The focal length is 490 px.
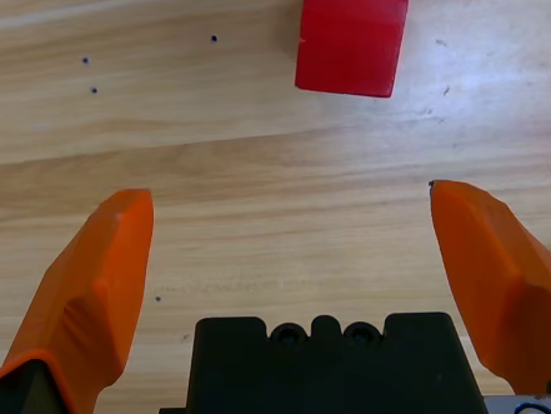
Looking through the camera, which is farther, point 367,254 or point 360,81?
point 367,254

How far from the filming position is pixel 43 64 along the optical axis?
0.823 ft

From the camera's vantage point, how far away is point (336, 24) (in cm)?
18.7

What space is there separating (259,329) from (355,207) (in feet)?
0.644

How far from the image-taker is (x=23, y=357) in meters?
0.082

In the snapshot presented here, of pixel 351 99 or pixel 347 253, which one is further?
pixel 347 253

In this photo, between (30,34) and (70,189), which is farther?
(70,189)

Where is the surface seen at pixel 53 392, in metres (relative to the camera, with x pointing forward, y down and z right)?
(0.085, 0.032, -0.038)

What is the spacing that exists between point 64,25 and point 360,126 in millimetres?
159

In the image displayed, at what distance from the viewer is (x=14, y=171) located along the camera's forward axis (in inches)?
11.18

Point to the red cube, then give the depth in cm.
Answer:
(352,40), 18.9 cm

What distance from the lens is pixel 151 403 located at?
363 millimetres

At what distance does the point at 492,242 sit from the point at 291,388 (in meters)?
0.060

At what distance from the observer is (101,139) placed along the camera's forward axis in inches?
10.54

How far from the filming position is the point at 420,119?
0.243m

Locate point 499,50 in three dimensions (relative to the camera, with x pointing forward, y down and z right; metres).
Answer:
(0.224, -0.072, 0.103)

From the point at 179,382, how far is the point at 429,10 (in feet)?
0.929

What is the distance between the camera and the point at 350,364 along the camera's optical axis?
2.90 inches
